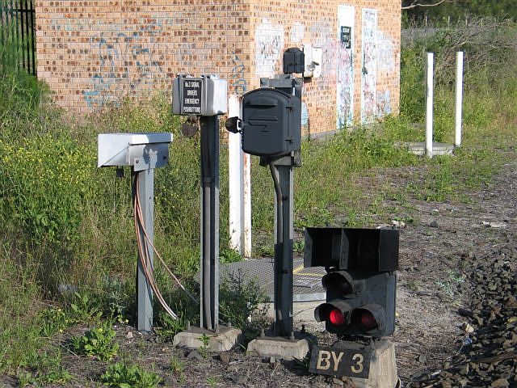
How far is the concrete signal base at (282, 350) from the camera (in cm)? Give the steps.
Endpoints: (247, 347), (309, 350)
True span ≈ 39.0 cm
Apparent span = √((309 − 247)² + (350 − 347)²) = 62 px
Focal length ≈ 880 px
Depth = focal length × true span ÷ apparent span = 880 × 39.0 ÷ 62 = 553.5 cm
